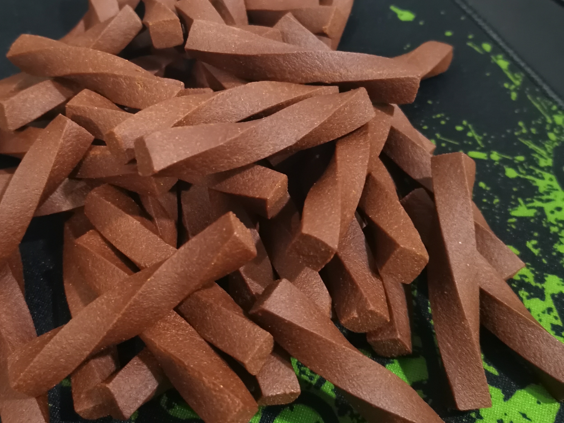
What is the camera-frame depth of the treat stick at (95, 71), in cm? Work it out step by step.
Edges: (13, 43), (172, 97)
True size across the view ≈ 6.0 cm
Size in pixels = √((172 − 13)² + (97 − 43)²) = 168 px
Focal length ≈ 680 px
Depth = focal length × true size ÷ size in pixels = 680 × 6.0 ÷ 168 = 24.3 cm
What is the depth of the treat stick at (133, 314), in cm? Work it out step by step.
Edges: (13, 385), (247, 229)
True size across the view ≈ 7.0 cm
Size in pixels = √((247 − 13)² + (385 − 229)²) = 281 px
Depth = focal length × true size ÷ size in pixels = 680 × 7.0 ÷ 281 = 16.9 cm
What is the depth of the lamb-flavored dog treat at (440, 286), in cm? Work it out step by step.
Edges: (414, 189), (477, 408)
True size across the view ≈ 6.5 cm
Size in pixels = √((477 − 414)² + (408 − 189)²) = 228 px
Depth = focal length × true size ÷ size in pixels = 680 × 6.5 ÷ 228 = 19.4 cm
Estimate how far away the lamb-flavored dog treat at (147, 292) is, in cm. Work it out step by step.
Edges: (13, 385), (246, 229)
True size across the view ≈ 7.0 cm
Size in pixels = √((246 − 13)² + (385 − 229)²) = 280 px
Depth = focal length × true size ÷ size in pixels = 680 × 7.0 ÷ 280 = 17.0 cm
